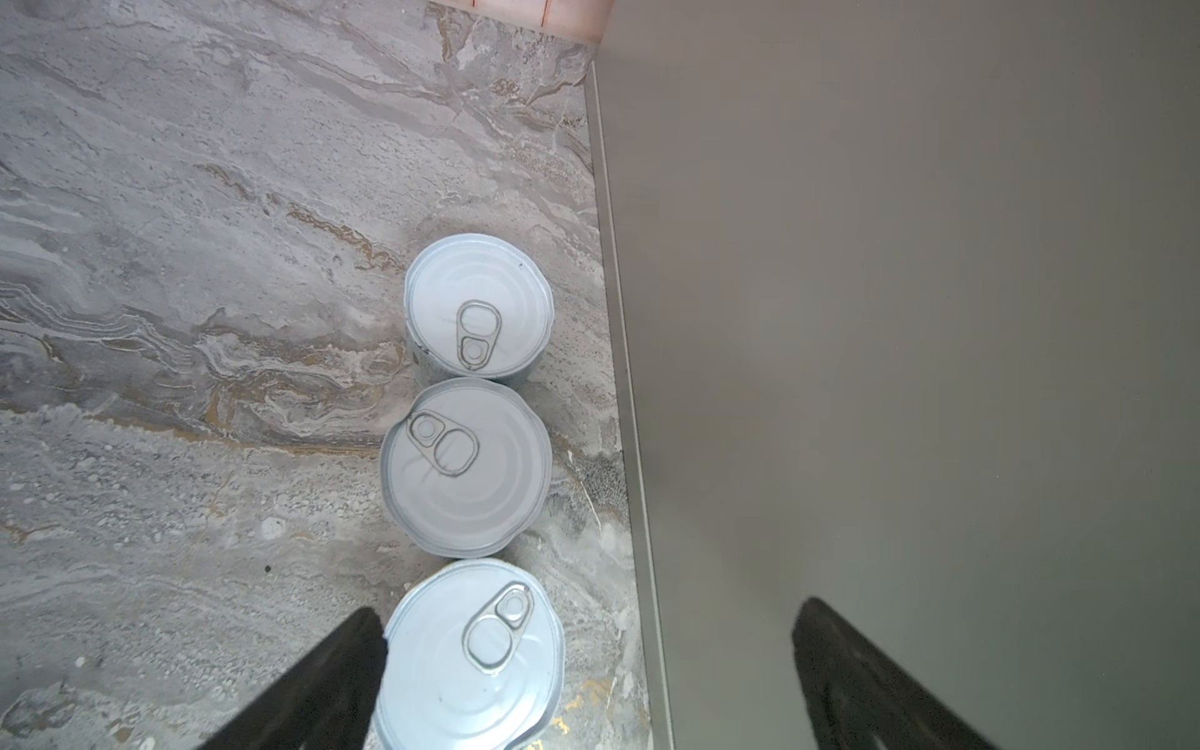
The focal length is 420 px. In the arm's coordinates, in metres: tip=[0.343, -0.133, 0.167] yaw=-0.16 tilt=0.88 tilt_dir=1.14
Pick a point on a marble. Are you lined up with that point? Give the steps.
Marble: at (244, 152)
Where the gripper would land if it went straight down: (514, 598)
Error right in the image ≈ -0.170 m
Error up in the image ≈ 0.234 m
Image right, in the arm's axes = (cos(yaw), sin(yaw)) = (cos(-0.16), sin(-0.16)) = (0.987, -0.159)
Image up, in the arm's axes = (-sin(yaw), cos(yaw)) = (0.159, 0.987)
Move = error right × image right + error up × image up = -0.170 × (0.987, -0.159) + 0.234 × (0.159, 0.987) = (-0.131, 0.258) m
Goal = tip + move = (0.343, -0.133) + (-0.131, 0.258) = (0.212, 0.125) m
Distance to move = √((-0.131)² + 0.258²) = 0.289 m
Lined up (within 0.02 m)? 0.289 ≥ 0.02, so no
